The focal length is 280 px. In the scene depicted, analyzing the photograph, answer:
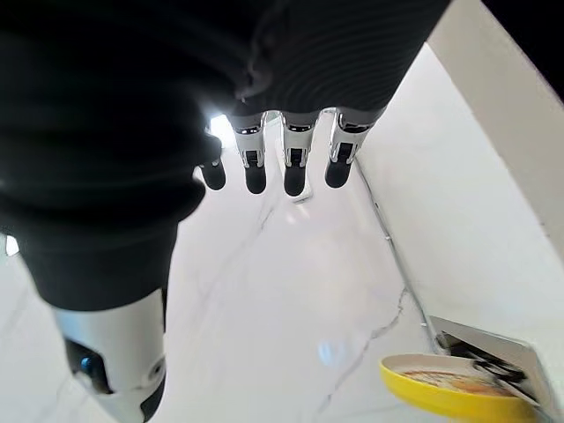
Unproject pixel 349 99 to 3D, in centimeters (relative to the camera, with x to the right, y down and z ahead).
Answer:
(2.6, -4.1, 9.1)

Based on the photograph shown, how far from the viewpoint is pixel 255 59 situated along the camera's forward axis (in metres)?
0.062

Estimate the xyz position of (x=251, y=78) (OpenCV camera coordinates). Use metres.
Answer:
(-0.004, -0.035, 0.067)

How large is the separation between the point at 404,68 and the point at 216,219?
2.654ft

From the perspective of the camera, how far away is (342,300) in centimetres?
68.5

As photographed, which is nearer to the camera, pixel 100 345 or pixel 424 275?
pixel 100 345

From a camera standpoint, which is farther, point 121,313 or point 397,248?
point 397,248

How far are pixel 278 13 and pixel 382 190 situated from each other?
55.5 centimetres

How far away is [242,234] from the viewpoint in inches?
32.22

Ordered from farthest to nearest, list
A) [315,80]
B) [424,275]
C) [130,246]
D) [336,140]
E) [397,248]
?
[397,248] → [424,275] → [336,140] → [315,80] → [130,246]

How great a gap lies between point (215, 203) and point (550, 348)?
789 mm

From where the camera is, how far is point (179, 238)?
35.37 inches

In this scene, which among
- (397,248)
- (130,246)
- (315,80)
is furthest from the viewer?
(397,248)

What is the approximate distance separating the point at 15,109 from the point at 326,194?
29.23 inches

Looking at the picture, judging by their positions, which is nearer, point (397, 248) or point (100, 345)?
point (100, 345)

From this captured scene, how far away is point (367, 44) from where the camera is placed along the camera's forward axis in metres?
0.068

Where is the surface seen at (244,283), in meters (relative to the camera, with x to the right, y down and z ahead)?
(-0.068, 0.163, 0.781)

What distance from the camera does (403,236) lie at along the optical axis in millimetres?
541

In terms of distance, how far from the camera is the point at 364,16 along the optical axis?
0.059 m

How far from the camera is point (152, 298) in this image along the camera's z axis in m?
0.067

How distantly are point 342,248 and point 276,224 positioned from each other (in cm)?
19.5

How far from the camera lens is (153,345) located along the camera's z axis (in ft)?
0.245

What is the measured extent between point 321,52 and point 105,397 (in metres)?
0.103
